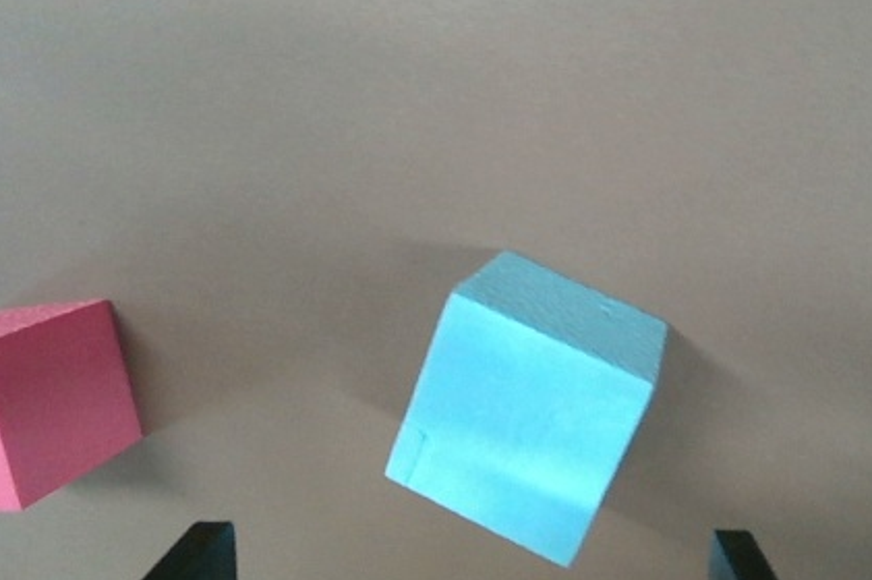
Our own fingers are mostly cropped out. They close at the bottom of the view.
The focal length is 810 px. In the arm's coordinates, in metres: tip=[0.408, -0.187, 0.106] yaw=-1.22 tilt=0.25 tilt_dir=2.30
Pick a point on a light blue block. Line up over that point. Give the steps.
Light blue block: pixel (539, 371)
Spot straight below the gripper: (533, 460)
Offset right in the image ≈ 0.002 m
Offset up in the image ≈ 0.025 m
Image right, in the arm's axes = (cos(yaw), sin(yaw)) = (cos(-1.22), sin(-1.22)) = (0.344, -0.939)
Image up, in the arm's axes = (-sin(yaw), cos(yaw)) = (0.939, 0.344)
Move = offset right * image right + offset up * image up = 0.002 * (0.344, -0.939) + 0.025 * (0.939, 0.344) = (0.024, 0.007) m
Goal = tip + move = (0.408, -0.187) + (0.024, 0.007) = (0.432, -0.180) m
Distance to move = sqrt(0.024^2 + 0.007^2) = 0.025 m
Already lined up (within 0.02 m)? 0.025 >= 0.02, so no
